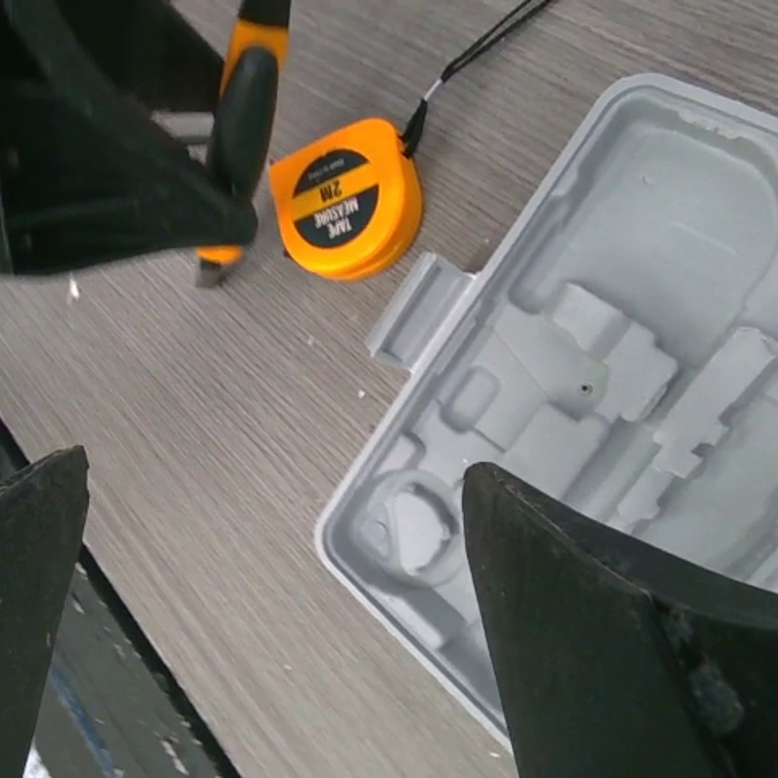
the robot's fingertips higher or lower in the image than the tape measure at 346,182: lower
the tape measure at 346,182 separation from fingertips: 6.5 inches
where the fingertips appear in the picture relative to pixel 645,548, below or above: above
